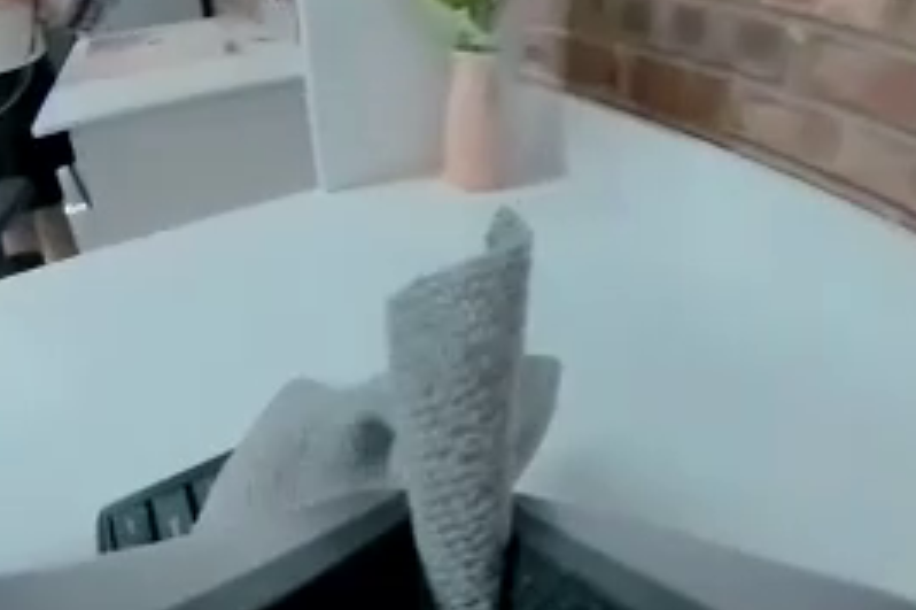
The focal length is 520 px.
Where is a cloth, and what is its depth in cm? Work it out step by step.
Pixel: (466, 360)
Opposite edges: (397, 451), (514, 457)
Size in the image = √((514 - 397)² + (457 - 451)²) = 117 px
Actual size ≈ 1.9 cm
Depth = focal length × actual size / size in the image = 520 × 1.9 / 117 = 8.4 cm
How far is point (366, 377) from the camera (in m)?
0.29
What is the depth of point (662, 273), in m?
0.38
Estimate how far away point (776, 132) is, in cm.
41.1
